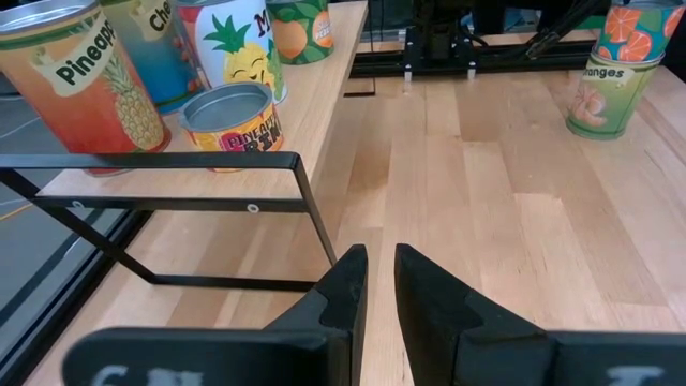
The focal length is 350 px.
lens-to-point at (34,59) distance: 19.2 cm.
lens-to-point at (616,189) distance: 37.4 cm.
lens-to-point at (417,107) distance: 54.3 cm.
